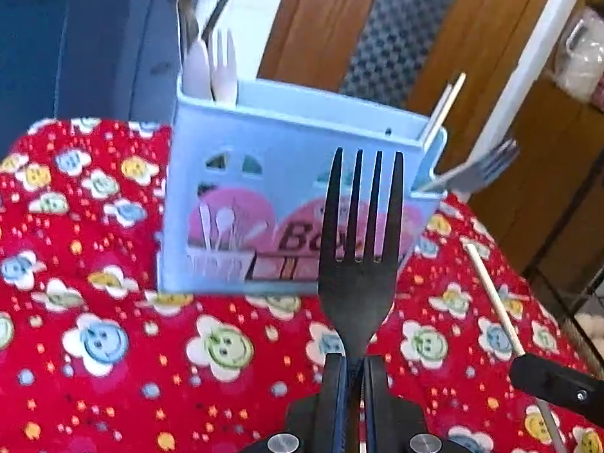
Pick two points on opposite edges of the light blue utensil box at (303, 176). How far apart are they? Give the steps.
True size ≈ 14.1 cm
Endpoints: (297, 294), (308, 89)
Size in the image = √((308 - 297)² + (294 - 89)²) = 205 px
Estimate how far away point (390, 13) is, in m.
1.17
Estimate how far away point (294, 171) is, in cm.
21.3
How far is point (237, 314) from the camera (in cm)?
24.0
